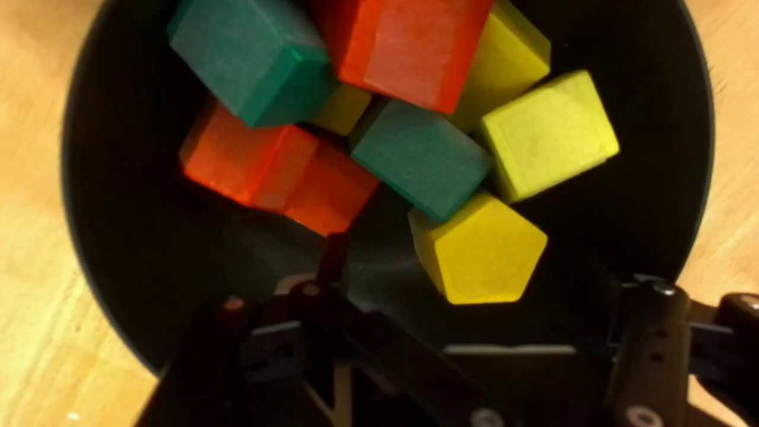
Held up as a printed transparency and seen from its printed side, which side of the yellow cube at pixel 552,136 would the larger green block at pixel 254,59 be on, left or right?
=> left
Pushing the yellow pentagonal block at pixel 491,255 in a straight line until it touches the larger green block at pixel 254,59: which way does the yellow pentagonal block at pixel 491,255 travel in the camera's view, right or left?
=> left
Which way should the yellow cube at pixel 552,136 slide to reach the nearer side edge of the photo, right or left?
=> right
